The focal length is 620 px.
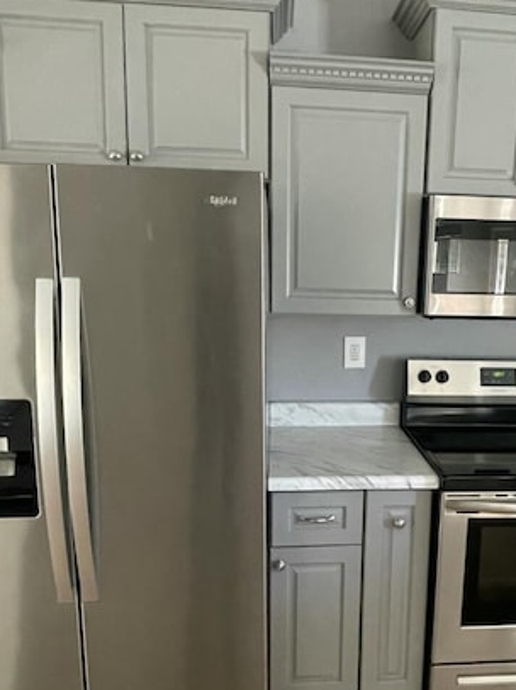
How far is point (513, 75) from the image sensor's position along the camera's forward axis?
80.0 inches

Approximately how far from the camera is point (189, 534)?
5.84 feet

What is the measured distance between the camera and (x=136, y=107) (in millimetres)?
2055

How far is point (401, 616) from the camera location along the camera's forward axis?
201 cm

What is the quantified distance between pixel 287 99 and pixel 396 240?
58 centimetres

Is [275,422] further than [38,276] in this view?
Yes

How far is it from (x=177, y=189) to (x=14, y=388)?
26.1 inches

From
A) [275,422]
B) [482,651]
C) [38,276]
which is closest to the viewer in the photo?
[38,276]

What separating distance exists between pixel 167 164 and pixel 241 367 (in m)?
0.77

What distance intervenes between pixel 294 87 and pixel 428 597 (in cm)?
173

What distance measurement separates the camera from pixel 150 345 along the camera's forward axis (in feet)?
5.55

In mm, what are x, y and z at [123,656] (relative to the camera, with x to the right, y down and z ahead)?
(-382, 910, 1839)

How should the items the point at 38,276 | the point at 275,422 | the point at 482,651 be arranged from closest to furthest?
the point at 38,276
the point at 482,651
the point at 275,422

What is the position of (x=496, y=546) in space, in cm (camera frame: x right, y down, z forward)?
(79, 66, 194)

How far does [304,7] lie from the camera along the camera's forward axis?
7.81ft

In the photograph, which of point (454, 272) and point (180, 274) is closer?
point (180, 274)

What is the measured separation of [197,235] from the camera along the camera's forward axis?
165 centimetres

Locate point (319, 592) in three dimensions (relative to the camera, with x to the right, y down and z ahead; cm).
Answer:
(21, 82, 201)

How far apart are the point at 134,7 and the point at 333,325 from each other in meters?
1.25

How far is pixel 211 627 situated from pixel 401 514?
674 millimetres

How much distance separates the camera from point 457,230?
2.07 m

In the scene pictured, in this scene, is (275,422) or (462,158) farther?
(275,422)

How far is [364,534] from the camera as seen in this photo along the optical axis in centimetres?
197
